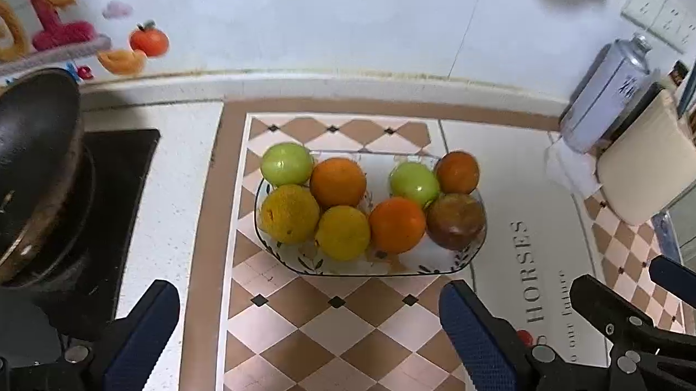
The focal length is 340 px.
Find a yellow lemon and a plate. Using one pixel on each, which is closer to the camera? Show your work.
Yellow lemon: at (343, 230), depth: about 32.8 cm
Plate: at (306, 258), depth: about 36.3 cm
Comparison: 32.8 < 36.3
Closer: yellow lemon
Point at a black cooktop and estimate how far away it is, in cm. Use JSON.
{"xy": [85, 303], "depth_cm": 33.0}
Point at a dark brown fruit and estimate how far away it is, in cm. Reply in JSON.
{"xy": [456, 218], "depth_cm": 33.3}
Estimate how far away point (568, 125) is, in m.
0.46
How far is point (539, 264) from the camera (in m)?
0.36
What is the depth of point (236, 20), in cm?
39.2
